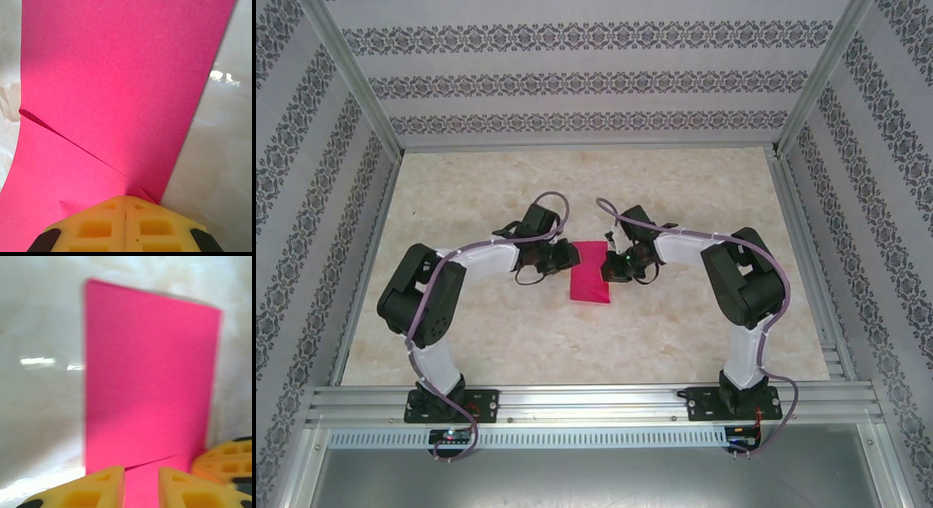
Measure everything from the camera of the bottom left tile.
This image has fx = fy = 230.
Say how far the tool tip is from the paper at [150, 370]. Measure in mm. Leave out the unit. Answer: 58
